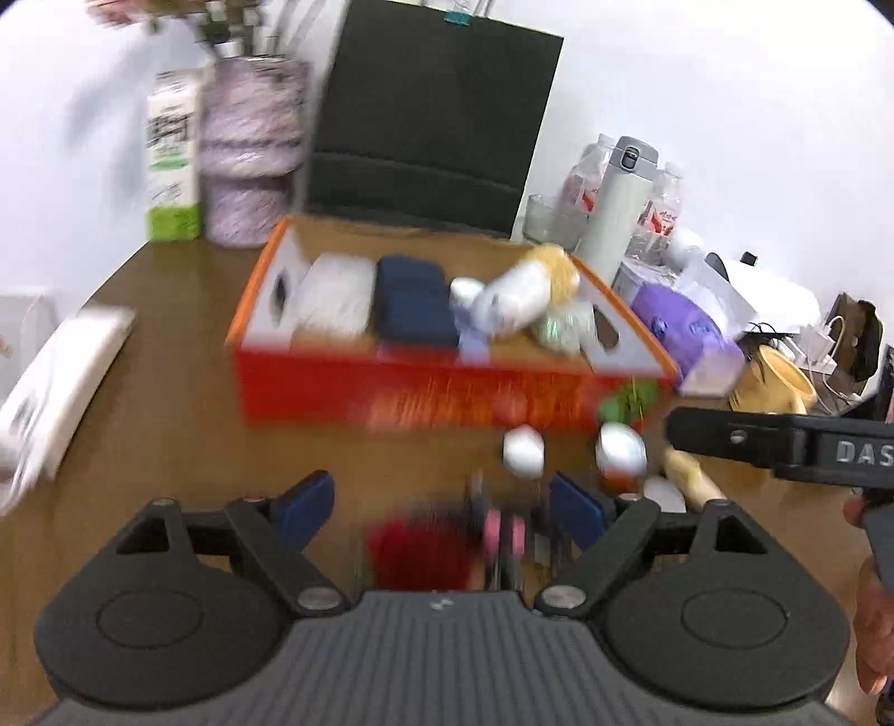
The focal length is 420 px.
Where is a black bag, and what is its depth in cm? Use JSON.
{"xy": [435, 117], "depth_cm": 40.1}
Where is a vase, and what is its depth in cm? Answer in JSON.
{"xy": [251, 151], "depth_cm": 38.4}
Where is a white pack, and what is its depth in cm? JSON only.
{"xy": [335, 296], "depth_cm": 36.0}
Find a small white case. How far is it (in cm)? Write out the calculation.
Location: (522, 449)
Opposite edges: (502, 452), (545, 452)
Span in pixels = 545 - 502 = 43 px
True span ≈ 3.0 cm
Distance = focal length · true span / span in pixels = 420 · 3.0 / 43 = 29.3 cm
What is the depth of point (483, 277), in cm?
46.2
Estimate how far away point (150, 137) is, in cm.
35.1
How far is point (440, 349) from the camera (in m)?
0.351
